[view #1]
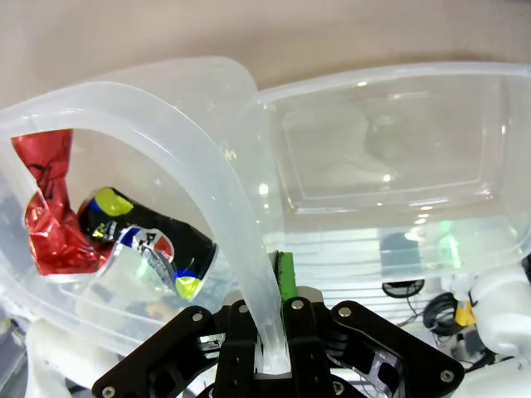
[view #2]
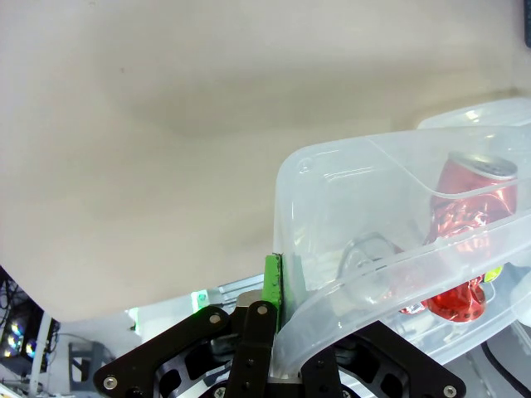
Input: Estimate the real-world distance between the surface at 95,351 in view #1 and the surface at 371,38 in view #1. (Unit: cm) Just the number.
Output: 66.6
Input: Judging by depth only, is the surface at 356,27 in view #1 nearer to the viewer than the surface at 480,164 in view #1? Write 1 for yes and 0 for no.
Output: 1
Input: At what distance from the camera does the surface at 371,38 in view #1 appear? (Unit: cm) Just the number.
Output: 25.2
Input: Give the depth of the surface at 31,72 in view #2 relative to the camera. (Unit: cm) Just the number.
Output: 22.0
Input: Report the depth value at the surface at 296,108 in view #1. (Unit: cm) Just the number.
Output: 31.4
